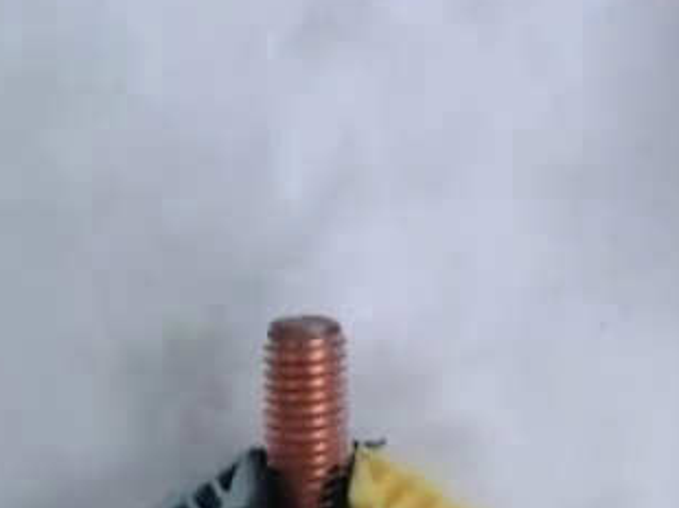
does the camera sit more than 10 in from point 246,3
no
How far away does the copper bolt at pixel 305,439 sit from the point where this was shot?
Estimated at 11 cm.
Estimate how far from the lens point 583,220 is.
The depth is 14 cm.
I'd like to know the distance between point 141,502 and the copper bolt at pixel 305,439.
It's about 3 cm.
